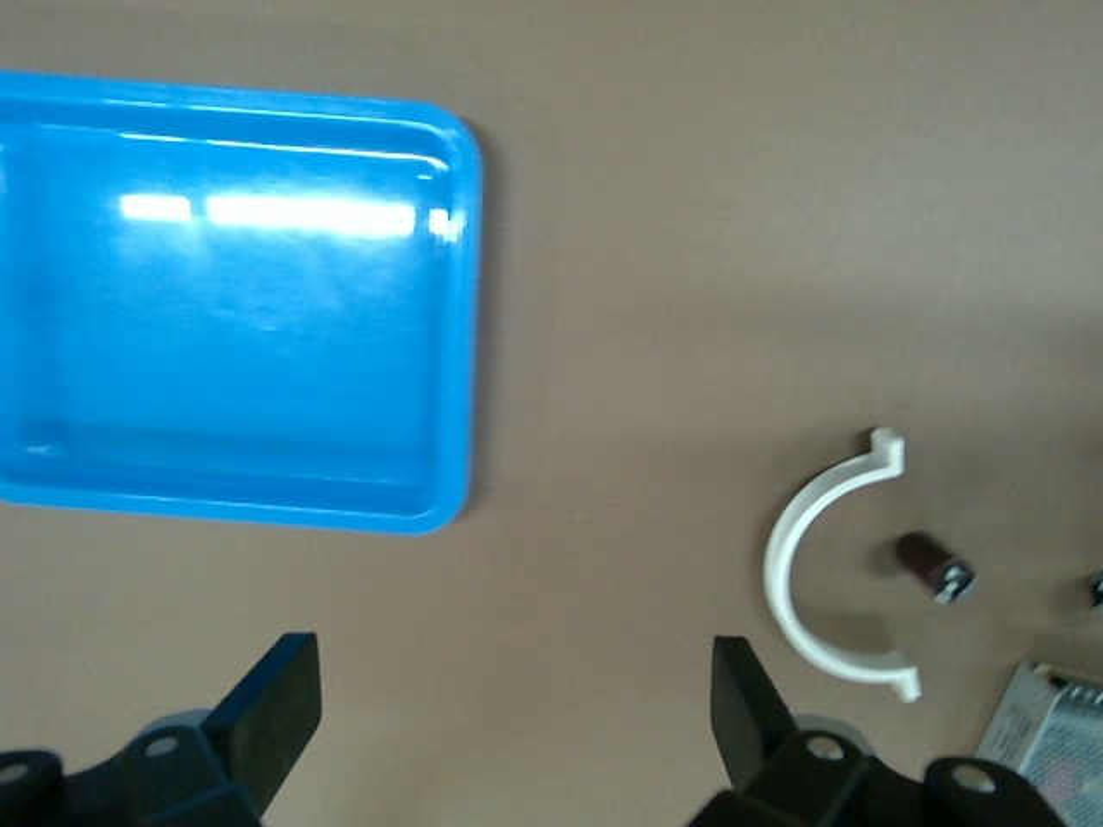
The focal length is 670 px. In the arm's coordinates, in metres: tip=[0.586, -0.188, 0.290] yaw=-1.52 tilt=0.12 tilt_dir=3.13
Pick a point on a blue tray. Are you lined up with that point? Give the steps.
Blue tray: pixel (238, 271)
Spot straight below the gripper: (544, 425)
Error right in the picture ≈ -0.194 m
Error up in the picture ≈ 0.106 m
Picture right, in the arm's axes = (cos(yaw), sin(yaw)) = (cos(-1.52), sin(-1.52)) = (0.051, -0.999)
Picture up, in the arm's axes = (-sin(yaw), cos(yaw)) = (0.999, 0.051)
Move = error right × picture right + error up × picture up = -0.194 × (0.051, -0.999) + 0.106 × (0.999, 0.051) = (0.096, 0.199) m
New position = tip + move = (0.586, -0.188) + (0.096, 0.199) = (0.682, 0.011) m
Length of the move = √(0.096² + 0.199²) = 0.221 m
Lined up (within 0.02 m)? 0.221 ≥ 0.02, so no
